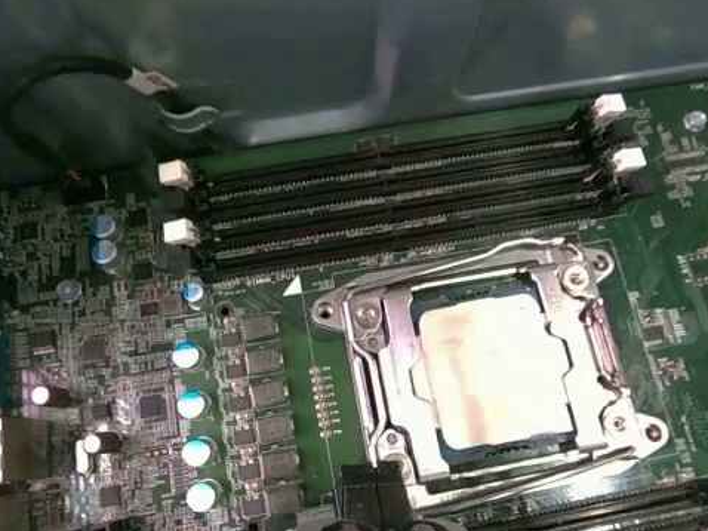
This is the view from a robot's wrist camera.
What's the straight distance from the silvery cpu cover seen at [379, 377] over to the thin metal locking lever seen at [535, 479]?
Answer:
5.5 centimeters
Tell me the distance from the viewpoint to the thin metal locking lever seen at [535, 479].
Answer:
17.8 centimeters
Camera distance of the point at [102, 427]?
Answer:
17.9 centimeters
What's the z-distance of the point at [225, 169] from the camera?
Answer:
20.4 centimeters
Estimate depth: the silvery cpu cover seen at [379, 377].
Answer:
18.2 centimeters
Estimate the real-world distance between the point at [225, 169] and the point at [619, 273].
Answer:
13.9 centimeters
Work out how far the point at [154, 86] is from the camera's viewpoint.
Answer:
16.7 centimeters
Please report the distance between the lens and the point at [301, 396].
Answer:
18.4 centimeters
